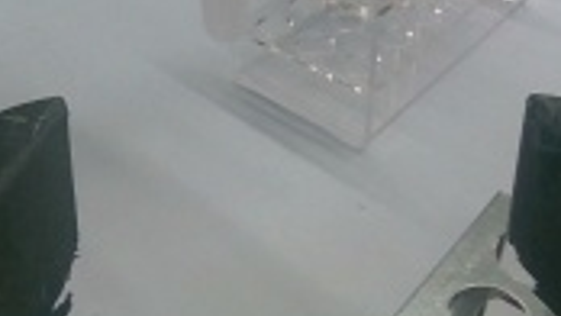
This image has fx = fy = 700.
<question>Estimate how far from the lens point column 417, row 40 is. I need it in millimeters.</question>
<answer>330 mm from the camera.</answer>
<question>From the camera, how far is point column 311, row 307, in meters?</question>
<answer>Its depth is about 0.254 m.</answer>
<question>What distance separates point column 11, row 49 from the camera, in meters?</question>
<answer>Around 0.371 m.</answer>
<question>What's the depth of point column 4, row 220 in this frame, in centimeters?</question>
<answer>Around 7.4 cm.</answer>
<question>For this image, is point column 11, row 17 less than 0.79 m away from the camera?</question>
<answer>yes</answer>
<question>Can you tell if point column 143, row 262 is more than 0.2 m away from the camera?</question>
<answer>yes</answer>
